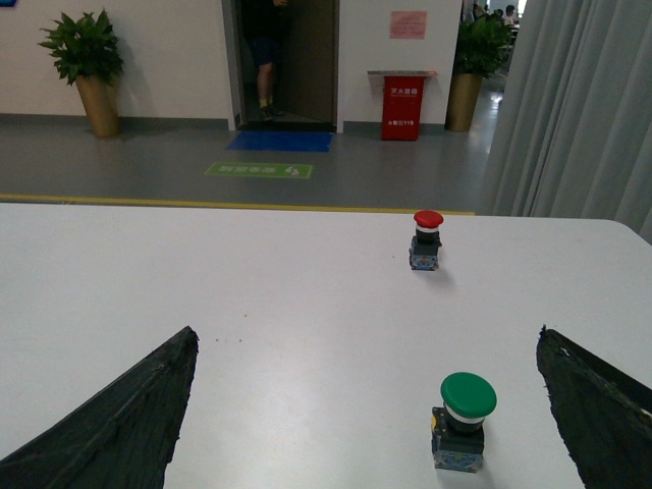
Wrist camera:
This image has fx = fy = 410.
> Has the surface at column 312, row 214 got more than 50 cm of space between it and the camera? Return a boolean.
True
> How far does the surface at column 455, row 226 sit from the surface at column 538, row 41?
88.1 cm
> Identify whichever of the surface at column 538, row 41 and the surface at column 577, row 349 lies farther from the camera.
The surface at column 538, row 41
